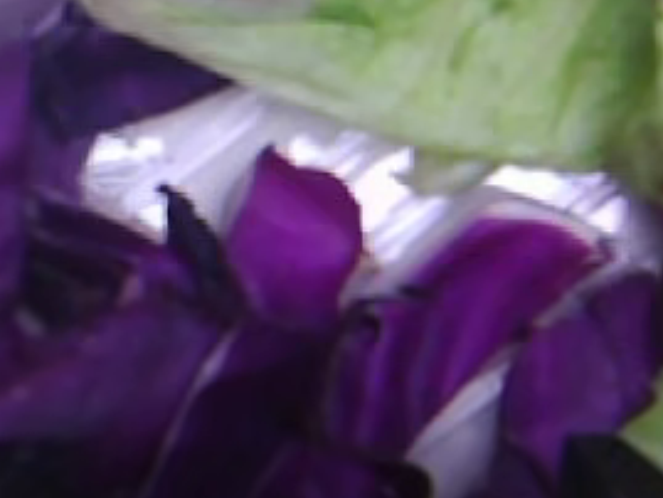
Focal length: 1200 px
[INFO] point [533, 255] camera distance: 13.8 centimetres
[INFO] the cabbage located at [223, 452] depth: 12.6 centimetres
